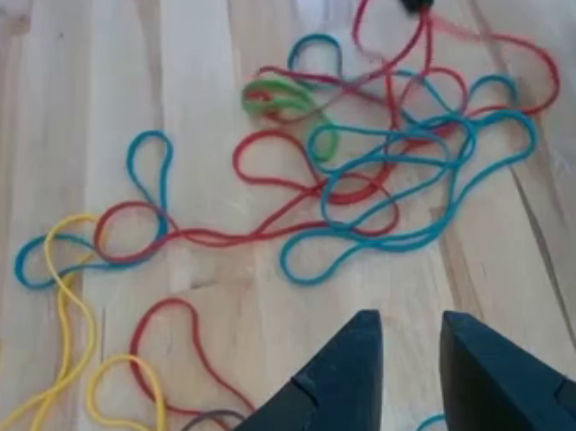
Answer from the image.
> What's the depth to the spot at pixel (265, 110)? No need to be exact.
32 cm
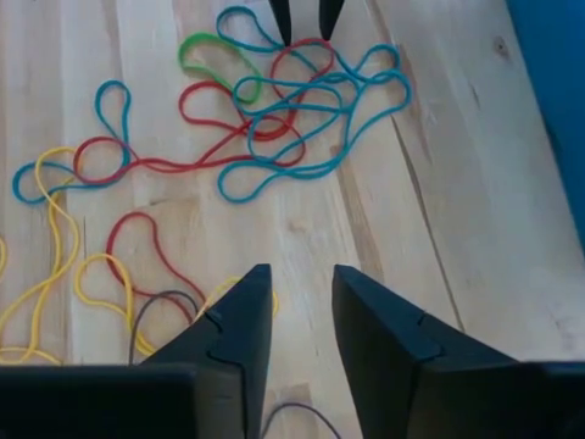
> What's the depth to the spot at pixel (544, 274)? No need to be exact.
23 cm
